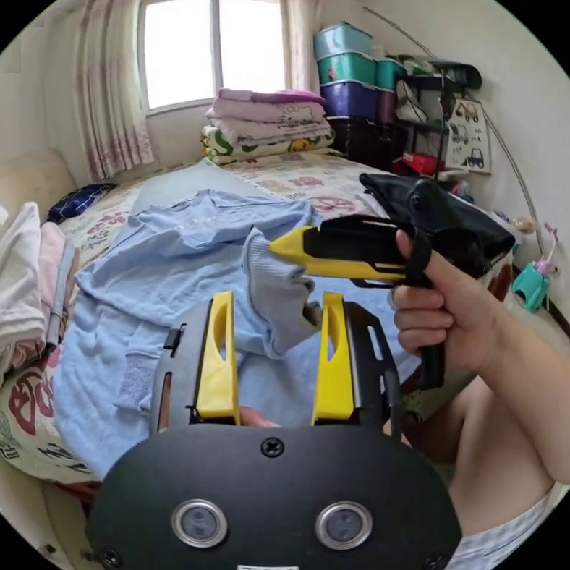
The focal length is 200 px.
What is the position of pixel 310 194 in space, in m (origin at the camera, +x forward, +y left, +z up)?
(0.670, -0.092, 0.315)

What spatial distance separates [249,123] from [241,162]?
10.98 inches

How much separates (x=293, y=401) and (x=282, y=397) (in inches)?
0.46

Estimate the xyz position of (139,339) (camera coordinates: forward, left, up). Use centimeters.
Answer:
(22.4, 19.5, -7.3)

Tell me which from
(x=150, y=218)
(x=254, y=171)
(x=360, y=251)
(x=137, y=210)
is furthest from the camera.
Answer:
(x=254, y=171)

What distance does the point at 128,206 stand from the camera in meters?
0.74

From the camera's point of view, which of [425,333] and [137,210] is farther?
[137,210]

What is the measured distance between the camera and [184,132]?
54.68 inches

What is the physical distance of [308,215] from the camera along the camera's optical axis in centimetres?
44.3

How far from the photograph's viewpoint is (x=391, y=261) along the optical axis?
0.12 metres

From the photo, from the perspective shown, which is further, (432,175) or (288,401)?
(432,175)

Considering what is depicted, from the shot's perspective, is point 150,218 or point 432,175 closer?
point 150,218

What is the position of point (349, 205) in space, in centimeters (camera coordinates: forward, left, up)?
(59.8, -20.3, 25.0)

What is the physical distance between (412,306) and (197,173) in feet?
4.18

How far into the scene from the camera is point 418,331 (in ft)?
0.44

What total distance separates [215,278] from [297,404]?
0.731 feet

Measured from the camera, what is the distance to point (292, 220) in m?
0.44

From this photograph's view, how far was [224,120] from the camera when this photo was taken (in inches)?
41.09

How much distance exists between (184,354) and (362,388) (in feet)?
0.24

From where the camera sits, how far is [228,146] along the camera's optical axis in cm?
113.0

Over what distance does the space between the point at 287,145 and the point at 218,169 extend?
554 millimetres

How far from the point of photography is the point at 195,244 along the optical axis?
0.36 meters

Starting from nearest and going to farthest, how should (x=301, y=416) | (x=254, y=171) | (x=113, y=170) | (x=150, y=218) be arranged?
(x=301, y=416), (x=150, y=218), (x=254, y=171), (x=113, y=170)
